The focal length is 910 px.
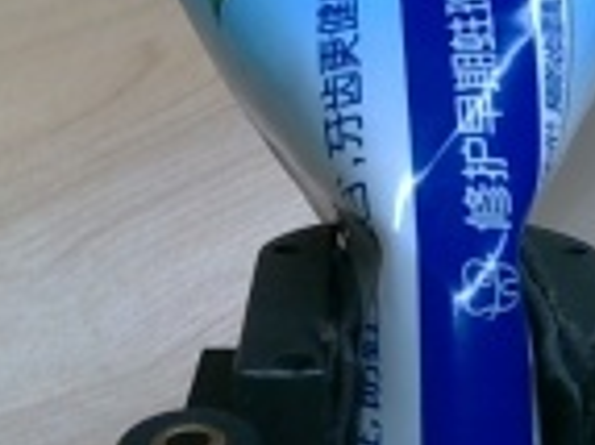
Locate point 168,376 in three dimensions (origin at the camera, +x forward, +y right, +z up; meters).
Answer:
(0.202, -0.028, -0.034)

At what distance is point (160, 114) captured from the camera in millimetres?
230

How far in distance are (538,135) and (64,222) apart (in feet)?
0.504

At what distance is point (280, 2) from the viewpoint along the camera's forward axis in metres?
0.085

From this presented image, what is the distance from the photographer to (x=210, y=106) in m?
0.232

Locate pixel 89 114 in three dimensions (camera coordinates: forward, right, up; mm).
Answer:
(229, -52, 27)

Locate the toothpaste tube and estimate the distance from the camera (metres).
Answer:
[430, 89], 0.083 metres

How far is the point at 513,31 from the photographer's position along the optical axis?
8.3 centimetres

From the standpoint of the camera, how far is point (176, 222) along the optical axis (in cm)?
21.8

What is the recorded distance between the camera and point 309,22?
8.5 centimetres

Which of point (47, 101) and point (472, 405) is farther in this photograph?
point (47, 101)

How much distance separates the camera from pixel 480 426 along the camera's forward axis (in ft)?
0.266

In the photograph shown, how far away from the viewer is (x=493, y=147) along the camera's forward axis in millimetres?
83

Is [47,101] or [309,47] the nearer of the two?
[309,47]

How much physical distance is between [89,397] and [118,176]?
0.179 ft

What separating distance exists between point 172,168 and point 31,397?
0.064m

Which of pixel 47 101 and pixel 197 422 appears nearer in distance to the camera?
pixel 197 422
